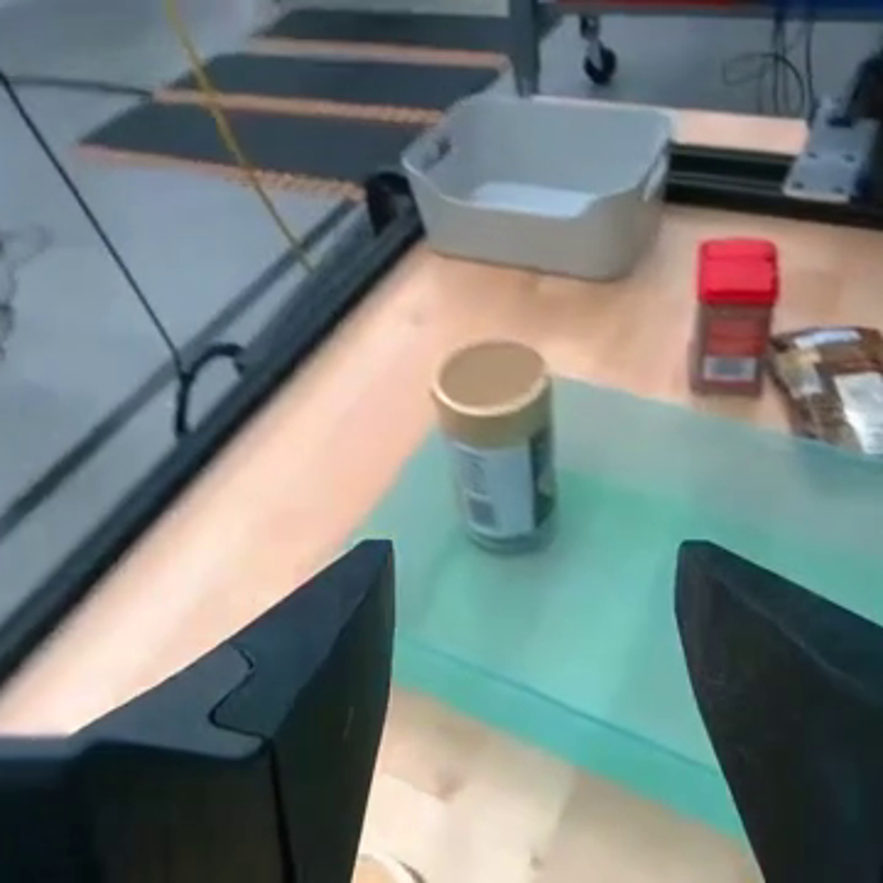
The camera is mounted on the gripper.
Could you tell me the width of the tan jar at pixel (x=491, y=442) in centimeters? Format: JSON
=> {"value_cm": 4.9}
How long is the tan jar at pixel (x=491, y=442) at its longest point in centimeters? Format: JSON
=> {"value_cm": 11.4}
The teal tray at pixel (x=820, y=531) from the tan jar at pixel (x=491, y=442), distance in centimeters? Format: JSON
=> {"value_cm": 18.7}
